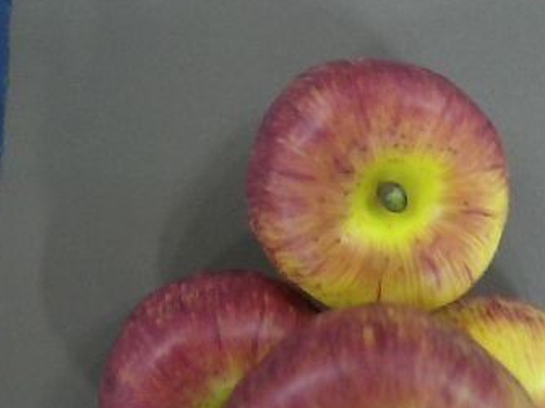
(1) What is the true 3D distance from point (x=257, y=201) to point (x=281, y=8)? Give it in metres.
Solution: Around 0.07 metres.
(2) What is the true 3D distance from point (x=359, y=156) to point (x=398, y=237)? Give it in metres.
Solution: Around 0.02 metres.
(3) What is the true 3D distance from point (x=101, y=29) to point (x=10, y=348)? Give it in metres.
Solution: Around 0.10 metres.
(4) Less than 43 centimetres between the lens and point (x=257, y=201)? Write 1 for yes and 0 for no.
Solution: 1
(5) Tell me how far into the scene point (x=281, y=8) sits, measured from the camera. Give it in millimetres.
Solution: 234 millimetres or so.
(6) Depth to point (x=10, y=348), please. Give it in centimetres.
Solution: About 25 centimetres.
